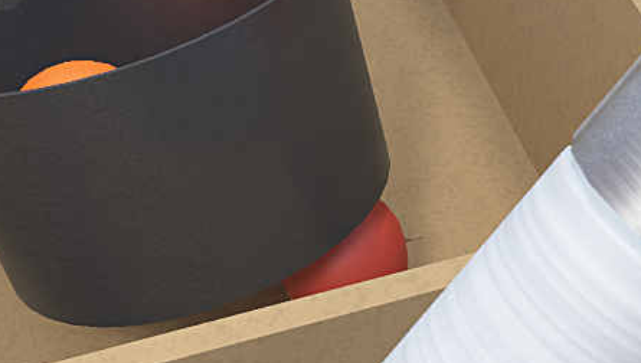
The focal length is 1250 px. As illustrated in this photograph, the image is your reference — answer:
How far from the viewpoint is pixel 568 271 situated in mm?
258

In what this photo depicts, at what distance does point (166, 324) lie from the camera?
623 mm

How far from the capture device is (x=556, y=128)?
0.64m

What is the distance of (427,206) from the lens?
0.67 meters

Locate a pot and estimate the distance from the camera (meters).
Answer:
[159, 137], 0.492 meters

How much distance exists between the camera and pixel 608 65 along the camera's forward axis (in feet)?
1.84
